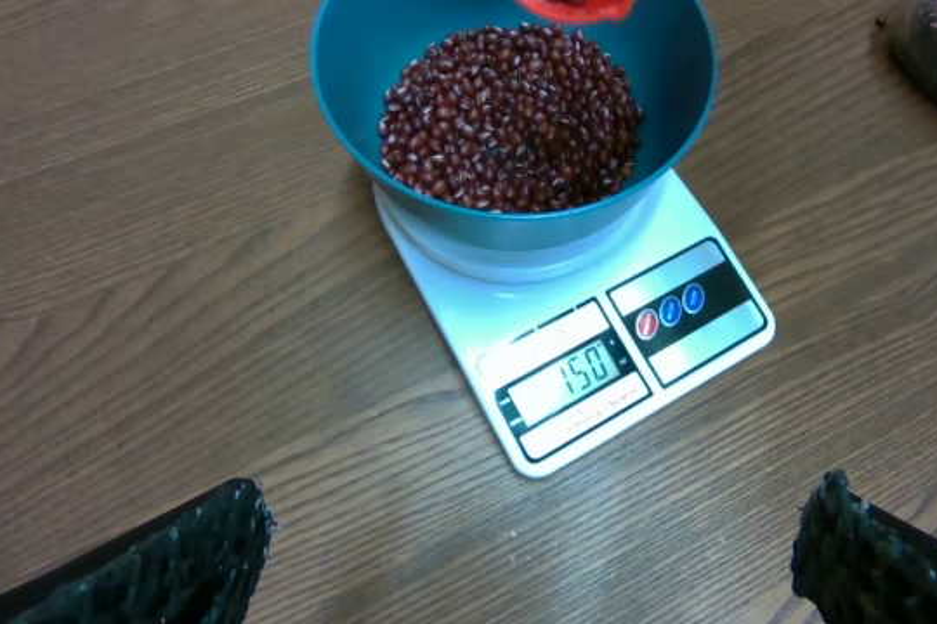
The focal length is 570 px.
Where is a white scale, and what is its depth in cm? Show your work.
Position in the image: (594, 323)
Edge pixels: (446, 340), (695, 198)
Size in pixels = sqrt((695 - 446)^2 + (340 - 198)^2) = 287 px
True size: about 15.0 cm
Depth = focal length * true size / size in pixels = 570 * 15.0 / 287 = 29.8 cm
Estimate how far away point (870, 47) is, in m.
0.380
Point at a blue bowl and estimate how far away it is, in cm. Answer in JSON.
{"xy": [373, 35], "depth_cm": 25.8}
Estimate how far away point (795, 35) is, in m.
0.380
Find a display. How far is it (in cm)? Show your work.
Position in the image: (585, 370)
Edge pixels: (518, 409), (610, 355)
Size in pixels = sqrt((610 - 518)^2 + (409 - 355)^2) = 107 px
True size: about 5.1 cm
Depth = focal length * true size / size in pixels = 570 * 5.1 / 107 = 27.2 cm
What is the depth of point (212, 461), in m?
0.262
